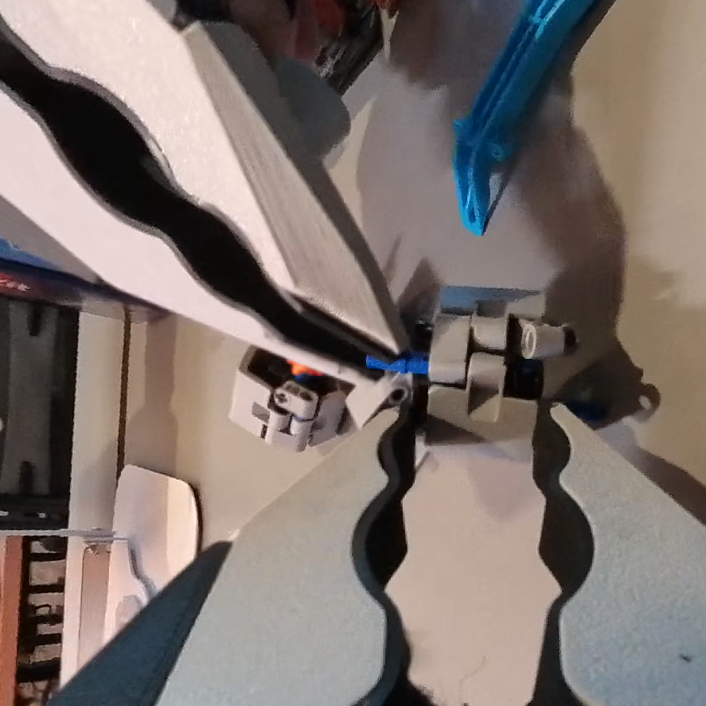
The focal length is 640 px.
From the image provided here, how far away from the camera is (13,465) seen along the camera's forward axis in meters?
1.462

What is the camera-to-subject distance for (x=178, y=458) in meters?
0.424

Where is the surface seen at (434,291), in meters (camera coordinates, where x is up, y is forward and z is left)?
(0.019, 0.228, -0.030)

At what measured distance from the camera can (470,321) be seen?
0.464ft

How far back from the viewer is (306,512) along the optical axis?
0.099m

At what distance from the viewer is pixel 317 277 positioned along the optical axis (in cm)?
13.3

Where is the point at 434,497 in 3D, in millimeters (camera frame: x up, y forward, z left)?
(-49, 209, -28)

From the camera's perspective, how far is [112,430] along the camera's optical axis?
0.561 meters

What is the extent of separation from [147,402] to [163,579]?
13.1 centimetres

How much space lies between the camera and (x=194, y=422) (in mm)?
407

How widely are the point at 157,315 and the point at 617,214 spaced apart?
38.0 centimetres

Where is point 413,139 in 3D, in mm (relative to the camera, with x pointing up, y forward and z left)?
(75, 255, -26)

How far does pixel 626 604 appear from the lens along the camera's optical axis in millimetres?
72

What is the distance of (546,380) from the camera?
17.6 cm
